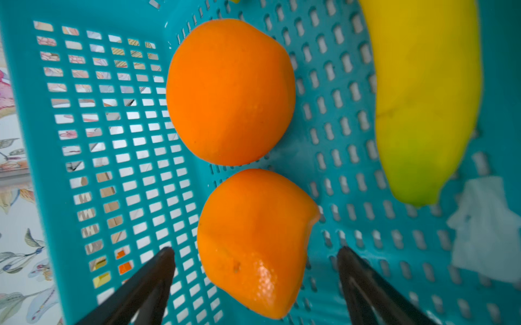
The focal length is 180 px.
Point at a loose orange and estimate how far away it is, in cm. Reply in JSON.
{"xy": [247, 219], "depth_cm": 8.9}
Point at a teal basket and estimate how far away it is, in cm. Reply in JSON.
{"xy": [113, 141], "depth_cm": 14.0}
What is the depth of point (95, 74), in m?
0.141
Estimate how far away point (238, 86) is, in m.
0.079
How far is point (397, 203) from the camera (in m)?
0.093
